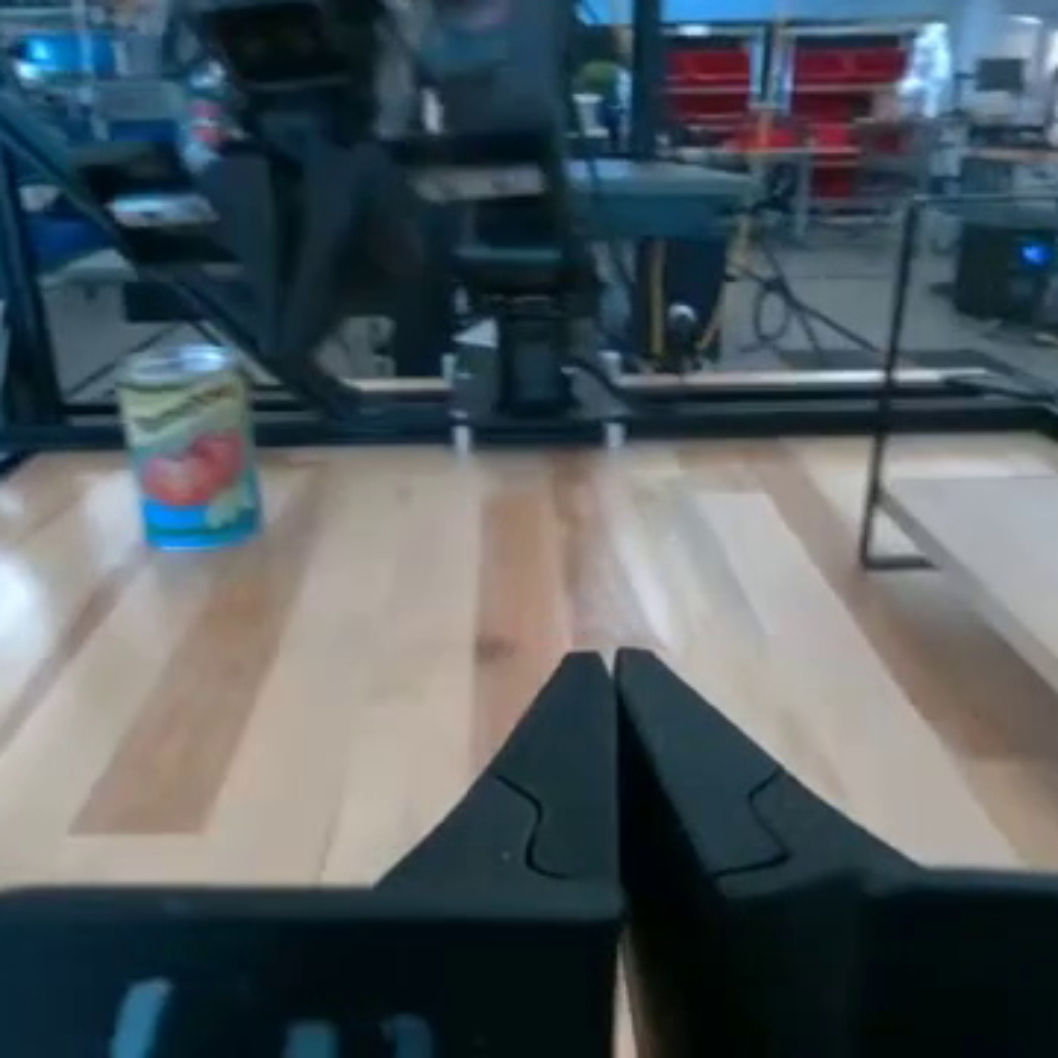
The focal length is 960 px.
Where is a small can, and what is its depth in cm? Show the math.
Position in the image: (180, 383)
Opposite edges: (177, 349), (205, 547)
Size in the image = √((205 - 177)² + (547 - 349)²) = 200 px
Actual size ≈ 10.8 cm
Depth = focal length × actual size / size in the image = 960 × 10.8 / 200 = 51.8 cm
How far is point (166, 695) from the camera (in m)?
0.40
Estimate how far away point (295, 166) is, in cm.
34.4
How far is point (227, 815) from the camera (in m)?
0.33
